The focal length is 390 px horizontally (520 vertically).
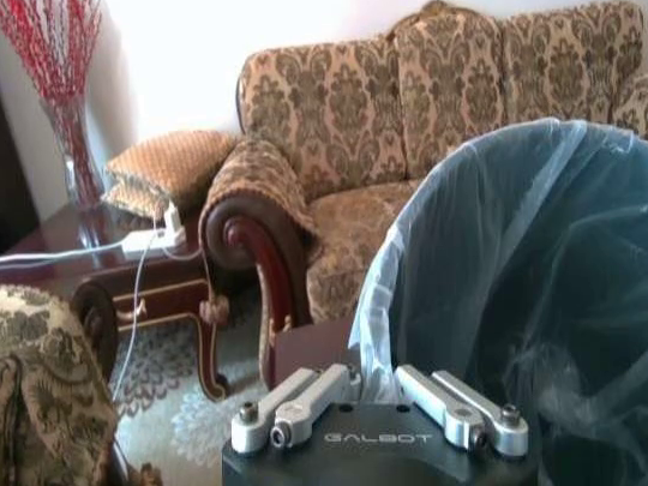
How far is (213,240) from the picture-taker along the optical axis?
4.272 ft

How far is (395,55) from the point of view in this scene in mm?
1829

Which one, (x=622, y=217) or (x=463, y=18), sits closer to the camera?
(x=622, y=217)

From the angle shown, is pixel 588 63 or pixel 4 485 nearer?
pixel 4 485

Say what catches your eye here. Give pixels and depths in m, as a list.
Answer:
- whitish bag liner [533, 287]: 0.299 m
- side table [90, 261]: 1.455 m

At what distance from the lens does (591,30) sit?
5.999 feet

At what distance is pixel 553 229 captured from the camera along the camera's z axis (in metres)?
0.283

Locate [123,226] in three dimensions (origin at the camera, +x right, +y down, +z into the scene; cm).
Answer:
(-83.9, -5.4, 167.5)

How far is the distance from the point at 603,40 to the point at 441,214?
2166 mm

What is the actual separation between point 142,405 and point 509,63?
2021mm

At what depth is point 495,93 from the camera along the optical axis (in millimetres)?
1858

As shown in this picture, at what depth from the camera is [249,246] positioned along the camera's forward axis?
1.312 meters

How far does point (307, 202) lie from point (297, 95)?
36.8 centimetres

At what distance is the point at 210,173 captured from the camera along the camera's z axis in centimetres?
168.7

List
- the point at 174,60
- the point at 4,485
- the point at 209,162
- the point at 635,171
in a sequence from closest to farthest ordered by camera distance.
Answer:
1. the point at 635,171
2. the point at 4,485
3. the point at 209,162
4. the point at 174,60

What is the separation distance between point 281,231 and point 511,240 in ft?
3.538

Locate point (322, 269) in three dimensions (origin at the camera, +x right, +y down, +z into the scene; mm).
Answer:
(-5, 66, 1347)

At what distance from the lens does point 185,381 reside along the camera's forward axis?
1696mm
